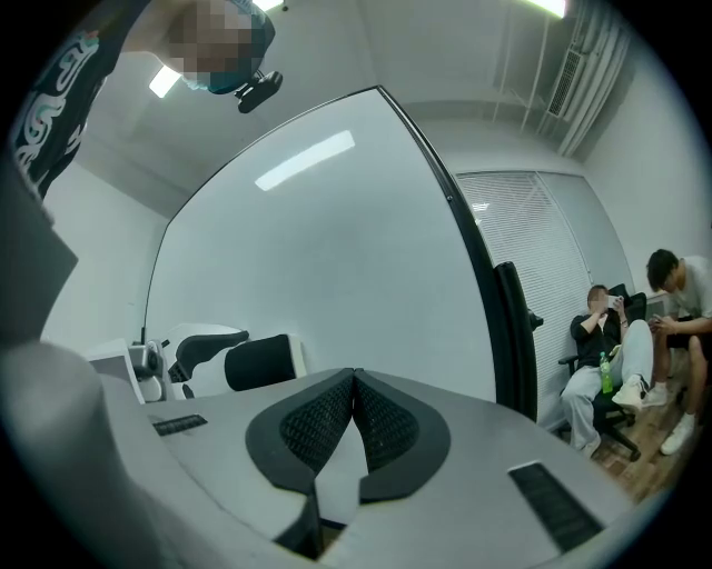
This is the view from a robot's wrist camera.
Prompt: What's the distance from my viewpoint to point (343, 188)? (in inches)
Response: 8.4

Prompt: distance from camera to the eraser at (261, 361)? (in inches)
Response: 5.7

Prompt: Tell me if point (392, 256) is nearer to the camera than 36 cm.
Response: Yep

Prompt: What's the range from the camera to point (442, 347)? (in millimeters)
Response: 133

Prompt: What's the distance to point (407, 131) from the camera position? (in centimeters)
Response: 21.2

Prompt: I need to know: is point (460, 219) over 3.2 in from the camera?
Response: Yep

